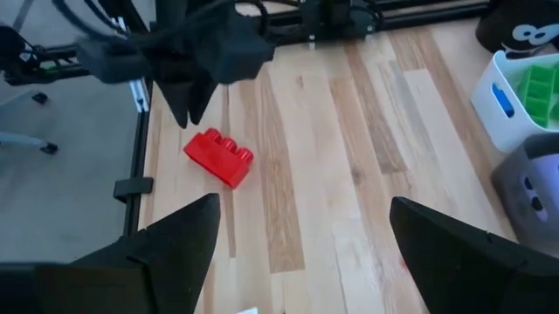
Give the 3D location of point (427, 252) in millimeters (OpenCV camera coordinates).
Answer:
(44, 28, 83)

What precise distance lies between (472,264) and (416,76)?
1.618ft

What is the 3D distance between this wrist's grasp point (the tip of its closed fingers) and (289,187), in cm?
31.0

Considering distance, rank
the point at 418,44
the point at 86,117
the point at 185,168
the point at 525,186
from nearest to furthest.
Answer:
the point at 525,186
the point at 185,168
the point at 418,44
the point at 86,117

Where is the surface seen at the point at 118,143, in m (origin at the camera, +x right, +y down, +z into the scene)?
(-0.868, -0.080, 1.511)

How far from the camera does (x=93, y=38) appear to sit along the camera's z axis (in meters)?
0.213

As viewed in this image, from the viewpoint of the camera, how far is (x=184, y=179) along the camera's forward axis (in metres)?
0.437

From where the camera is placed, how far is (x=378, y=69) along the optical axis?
503 mm

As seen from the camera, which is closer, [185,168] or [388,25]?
[185,168]

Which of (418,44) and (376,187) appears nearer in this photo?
(376,187)

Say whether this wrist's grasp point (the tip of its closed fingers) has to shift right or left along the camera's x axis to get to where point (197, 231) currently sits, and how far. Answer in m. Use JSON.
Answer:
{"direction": "left", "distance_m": 0.035}

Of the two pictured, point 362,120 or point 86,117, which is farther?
point 86,117

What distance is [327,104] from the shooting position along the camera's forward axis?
0.478 metres

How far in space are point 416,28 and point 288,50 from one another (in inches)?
9.82

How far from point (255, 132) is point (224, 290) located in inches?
9.41

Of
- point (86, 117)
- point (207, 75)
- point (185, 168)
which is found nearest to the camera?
point (207, 75)

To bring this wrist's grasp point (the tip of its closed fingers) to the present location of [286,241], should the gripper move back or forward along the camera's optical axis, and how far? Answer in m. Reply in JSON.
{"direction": "forward", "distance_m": 0.275}

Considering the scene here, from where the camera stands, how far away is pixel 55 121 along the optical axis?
1.613 metres

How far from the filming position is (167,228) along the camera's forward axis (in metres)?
0.075

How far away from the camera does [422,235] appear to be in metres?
0.086

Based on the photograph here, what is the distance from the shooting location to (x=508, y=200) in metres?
0.367

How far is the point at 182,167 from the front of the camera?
0.446m

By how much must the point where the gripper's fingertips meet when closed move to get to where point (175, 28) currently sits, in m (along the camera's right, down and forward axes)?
(-0.096, -0.125, 0.121)

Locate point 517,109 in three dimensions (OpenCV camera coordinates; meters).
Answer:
(0.308, -0.064, 0.364)

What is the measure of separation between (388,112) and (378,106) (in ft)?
0.058

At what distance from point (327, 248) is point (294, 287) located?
0.216 ft

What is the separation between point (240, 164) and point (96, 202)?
129.5cm
